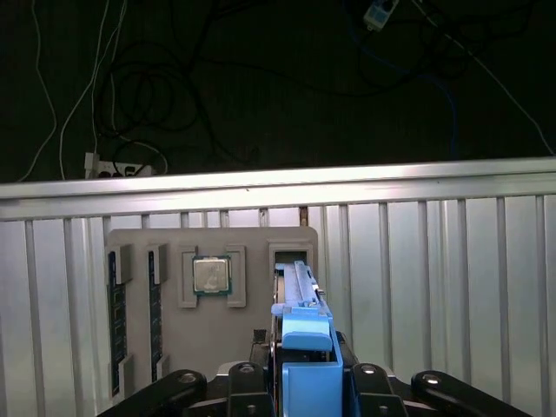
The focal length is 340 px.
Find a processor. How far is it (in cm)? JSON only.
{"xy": [210, 276], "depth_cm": 32.6}
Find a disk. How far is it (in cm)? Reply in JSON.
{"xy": [303, 326], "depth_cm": 13.3}
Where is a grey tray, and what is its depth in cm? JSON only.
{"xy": [218, 348], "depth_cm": 34.1}
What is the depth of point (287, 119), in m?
1.18
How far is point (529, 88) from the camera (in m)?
1.19
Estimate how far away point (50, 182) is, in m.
0.34
